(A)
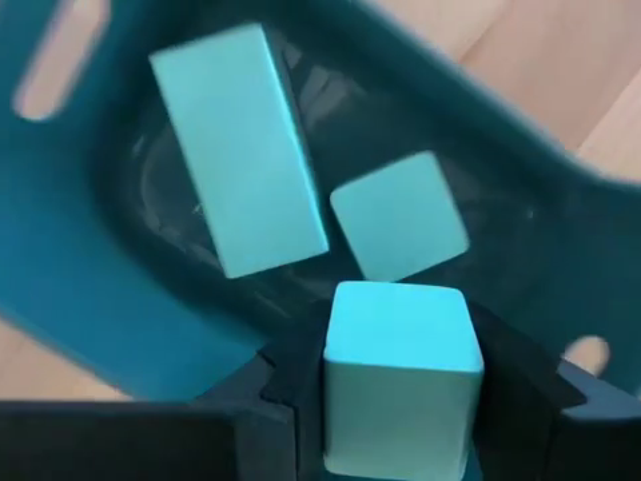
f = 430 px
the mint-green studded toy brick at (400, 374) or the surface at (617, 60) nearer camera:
the mint-green studded toy brick at (400, 374)
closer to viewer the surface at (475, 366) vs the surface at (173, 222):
the surface at (475, 366)
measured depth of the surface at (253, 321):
0.146 m
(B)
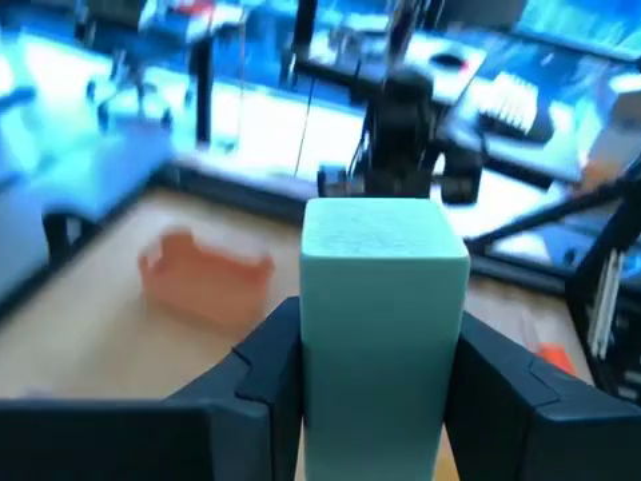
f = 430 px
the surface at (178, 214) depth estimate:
0.707 m
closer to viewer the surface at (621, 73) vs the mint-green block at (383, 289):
the mint-green block at (383, 289)
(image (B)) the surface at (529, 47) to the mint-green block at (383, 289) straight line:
3.544 m
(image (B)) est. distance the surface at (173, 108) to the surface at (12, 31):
1.588 m
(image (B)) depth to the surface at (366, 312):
0.080 m
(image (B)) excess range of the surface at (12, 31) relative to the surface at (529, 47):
0.464 m
